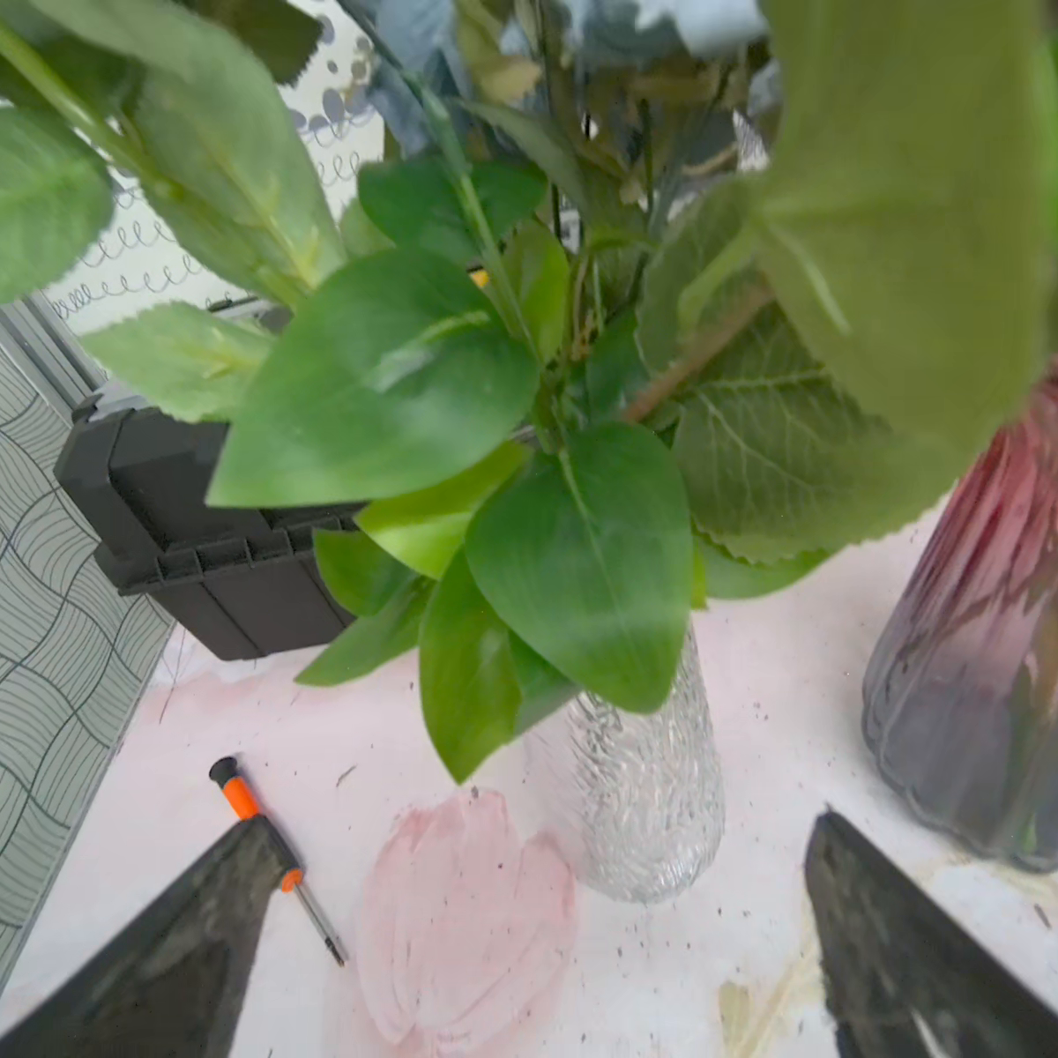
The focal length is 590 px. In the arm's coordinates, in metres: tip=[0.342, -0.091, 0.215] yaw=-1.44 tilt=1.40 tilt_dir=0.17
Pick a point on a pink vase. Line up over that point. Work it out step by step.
Pink vase: at (1046, 655)
Spot straight below the gripper: below the image
Offset right in the image ≈ 0.141 m
Offset up in the image ≈ 0.074 m
Image right, in the arm's axes = (cos(yaw), sin(yaw)) = (cos(-1.44), sin(-1.44)) = (0.130, -0.991)
Image up, in the arm's axes = (-sin(yaw), cos(yaw)) = (0.991, 0.130)
Move = offset right · image right + offset up · image up = 0.141 · (0.130, -0.991) + 0.074 · (0.991, 0.130) = (0.092, -0.130) m
New position = tip + move = (0.342, -0.091) + (0.092, -0.130) = (0.434, -0.221) m
Length of the move = √(0.092² + (-0.130)²) = 0.159 m
Lined up before moving (within 0.02 m)? 0.159 ≥ 0.02, so no
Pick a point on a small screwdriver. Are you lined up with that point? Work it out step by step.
Small screwdriver: at (224, 769)
Spot straight below the gripper: below the image
Offset right in the image ≈ -0.235 m
Offset up in the image ≈ 0.154 m
Image right, in the arm's axes = (cos(yaw), sin(yaw)) = (cos(-1.44), sin(-1.44)) = (0.130, -0.991)
Image up, in the arm's axes = (-sin(yaw), cos(yaw)) = (0.991, 0.130)
Move = offset right · image right + offset up · image up = -0.235 · (0.130, -0.991) + 0.154 · (0.991, 0.130) = (0.122, 0.253) m
New position = tip + move = (0.342, -0.091) + (0.122, 0.253) = (0.464, 0.162) m
Length of the move = √(0.122² + 0.253²) = 0.281 m
Lined up (within 0.02 m)? 0.281 ≥ 0.02, so no
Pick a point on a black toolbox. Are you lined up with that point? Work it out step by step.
Black toolbox: at (224, 563)
Spot straight below the gripper: below the image
Offset right in the image ≈ -0.210 m
Offset up in the image ≈ 0.220 m
Image right, in the arm's axes = (cos(yaw), sin(yaw)) = (cos(-1.44), sin(-1.44)) = (0.130, -0.991)
Image up, in the arm's axes = (-sin(yaw), cos(yaw)) = (0.991, 0.130)
Move = offset right · image right + offset up · image up = -0.210 · (0.130, -0.991) + 0.220 · (0.991, 0.130) = (0.191, 0.237) m
New position = tip + move = (0.342, -0.091) + (0.191, 0.237) = (0.533, 0.146) m
Length of the move = √(0.191² + 0.237²) = 0.304 m
Lined up (within 0.02 m)? 0.304 ≥ 0.02, so no
